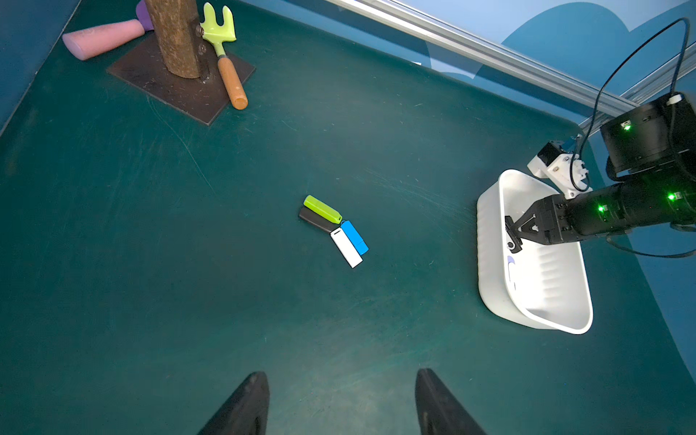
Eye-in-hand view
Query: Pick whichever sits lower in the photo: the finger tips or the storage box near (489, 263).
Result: In the photo, the finger tips appear lower than the storage box near (489, 263).
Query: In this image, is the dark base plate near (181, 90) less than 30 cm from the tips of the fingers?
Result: No.
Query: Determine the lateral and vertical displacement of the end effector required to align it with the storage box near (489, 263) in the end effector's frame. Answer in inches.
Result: Move the gripper 8.4 in right and 4.7 in down.
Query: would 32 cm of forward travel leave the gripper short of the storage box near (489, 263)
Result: No.
